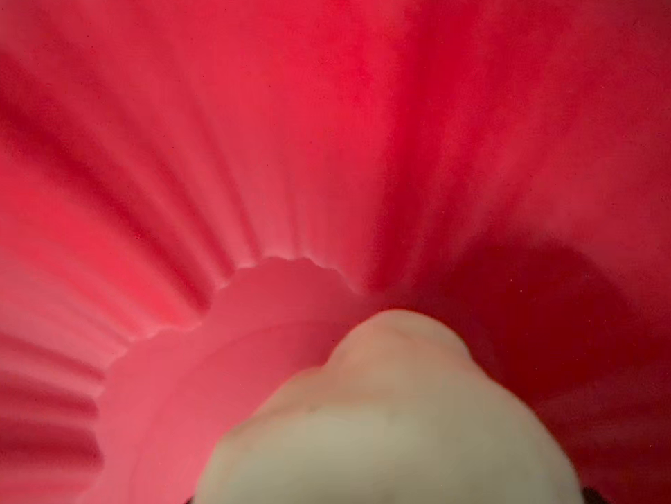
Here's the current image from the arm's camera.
> Point (257, 342) vs point (654, 296): is the first one farther from the camera? Reply YES or NO.
YES
> What's the length of the vector from point (528, 207) to point (654, 296) in millimetres? Leave out the unit.
28
> point (234, 473) further than 200 millimetres from cam
Reply YES or NO.
NO
> Could you estimate how far point (528, 207) is from the camera in millimetres? Leave out the unit.
94
> How far is point (444, 315) from me, looking through this camera in millimetres? Leave out the unit.
119
